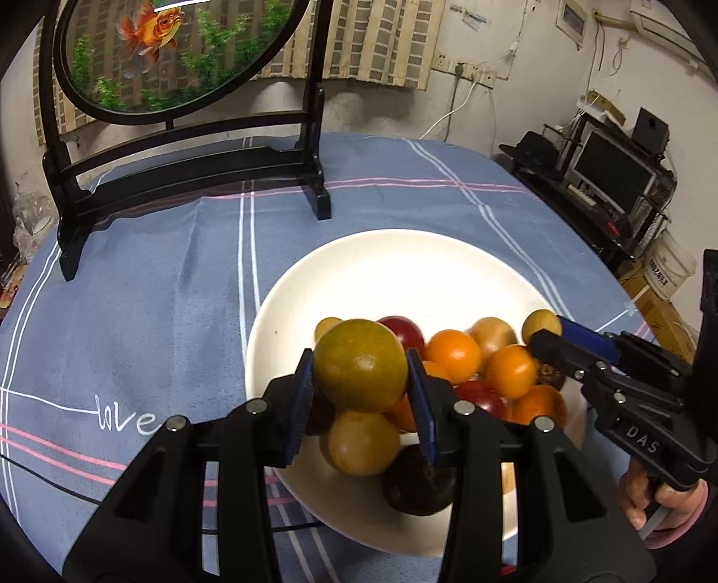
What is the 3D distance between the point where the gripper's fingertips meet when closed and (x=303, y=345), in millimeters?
62

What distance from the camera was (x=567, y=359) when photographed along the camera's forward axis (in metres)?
0.111

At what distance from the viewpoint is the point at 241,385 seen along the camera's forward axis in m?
0.163

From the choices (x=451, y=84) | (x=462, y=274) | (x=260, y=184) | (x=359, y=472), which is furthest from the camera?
(x=451, y=84)

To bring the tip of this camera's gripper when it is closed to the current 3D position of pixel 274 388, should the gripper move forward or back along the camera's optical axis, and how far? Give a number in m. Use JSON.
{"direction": "back", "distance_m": 0.041}

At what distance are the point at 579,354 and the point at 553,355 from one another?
0.017 m

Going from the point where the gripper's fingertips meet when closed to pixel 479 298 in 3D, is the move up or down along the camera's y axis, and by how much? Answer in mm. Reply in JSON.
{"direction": "up", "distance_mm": 22}

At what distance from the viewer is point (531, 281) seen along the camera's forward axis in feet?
0.881

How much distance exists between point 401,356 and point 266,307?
0.324 ft

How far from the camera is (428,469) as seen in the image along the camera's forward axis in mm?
117

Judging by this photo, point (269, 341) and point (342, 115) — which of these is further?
point (342, 115)

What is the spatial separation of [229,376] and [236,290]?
0.256 ft

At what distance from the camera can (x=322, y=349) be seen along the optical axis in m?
0.108

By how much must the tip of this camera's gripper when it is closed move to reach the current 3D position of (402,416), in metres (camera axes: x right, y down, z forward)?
(0.023, 0.034, 0.001)

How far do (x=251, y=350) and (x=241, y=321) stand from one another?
5.7 centimetres

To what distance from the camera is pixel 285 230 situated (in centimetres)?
28.5

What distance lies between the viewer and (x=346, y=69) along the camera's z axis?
0.681 metres

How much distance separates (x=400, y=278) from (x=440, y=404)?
0.530 ft

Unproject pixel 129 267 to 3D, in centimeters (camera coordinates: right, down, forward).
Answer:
(-23.2, -1.7, 20.7)

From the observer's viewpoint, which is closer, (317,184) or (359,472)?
(359,472)

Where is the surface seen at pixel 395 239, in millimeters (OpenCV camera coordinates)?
(33, -40, 243)

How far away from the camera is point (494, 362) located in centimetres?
15.3

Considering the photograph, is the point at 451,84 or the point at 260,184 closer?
the point at 260,184

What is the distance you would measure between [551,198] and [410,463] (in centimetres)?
114.6

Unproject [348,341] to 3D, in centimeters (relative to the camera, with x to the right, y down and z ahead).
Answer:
(-0.4, 2.1, 10.3)

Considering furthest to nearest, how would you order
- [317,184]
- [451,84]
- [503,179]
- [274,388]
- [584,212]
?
[451,84] → [584,212] → [503,179] → [317,184] → [274,388]

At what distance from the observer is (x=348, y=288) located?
0.218m
